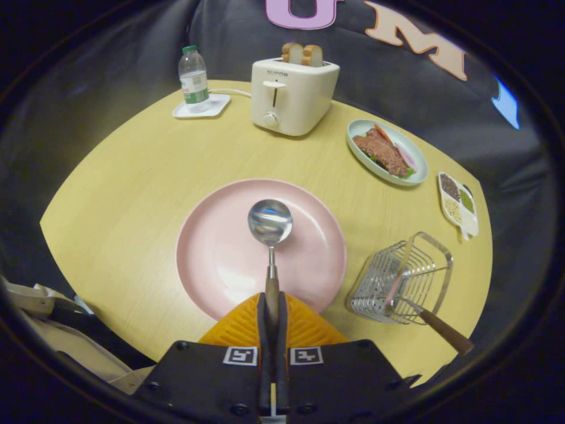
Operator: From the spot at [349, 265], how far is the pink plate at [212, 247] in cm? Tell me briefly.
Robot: Estimated: 18.6 centimetres.
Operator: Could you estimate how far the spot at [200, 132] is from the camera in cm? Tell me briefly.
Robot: Depth: 35.8 centimetres.
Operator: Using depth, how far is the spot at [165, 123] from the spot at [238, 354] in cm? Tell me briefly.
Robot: Straight line: 53.3 centimetres.
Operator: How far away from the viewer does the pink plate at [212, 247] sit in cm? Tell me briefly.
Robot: 23.0 centimetres, roughly.
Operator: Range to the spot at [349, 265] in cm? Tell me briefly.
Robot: Somewhere near 24.7 centimetres.
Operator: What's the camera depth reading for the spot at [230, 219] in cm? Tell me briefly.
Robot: That's 25.2 centimetres.
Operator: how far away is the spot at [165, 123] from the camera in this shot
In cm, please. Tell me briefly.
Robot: 37.4 centimetres from the camera.
